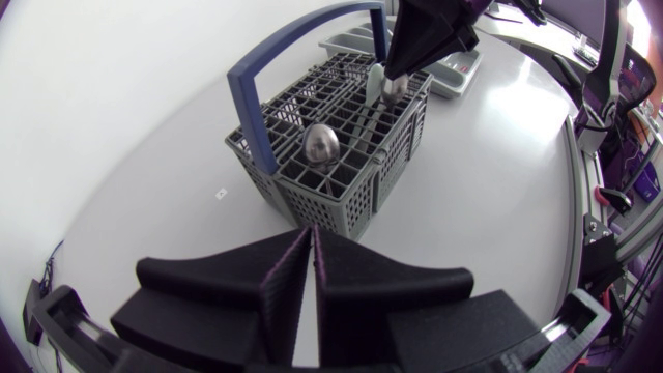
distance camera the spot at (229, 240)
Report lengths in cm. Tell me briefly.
The spot at (229, 240) lies at roughly 28.8 cm from the camera.

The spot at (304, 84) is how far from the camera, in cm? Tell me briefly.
In this image, the depth of the spot at (304, 84) is roughly 27.6 cm.

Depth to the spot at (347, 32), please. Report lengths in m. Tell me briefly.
The camera is separated from the spot at (347, 32) by 0.564 m.

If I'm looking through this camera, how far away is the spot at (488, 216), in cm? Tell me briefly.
Measured from the camera, the spot at (488, 216) is 24.7 cm away.

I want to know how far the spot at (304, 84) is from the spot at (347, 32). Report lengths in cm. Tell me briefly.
The estimated distance from the spot at (347, 32) to the spot at (304, 84) is 40.5 cm.

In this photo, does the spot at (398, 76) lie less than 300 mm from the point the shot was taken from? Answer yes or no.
yes

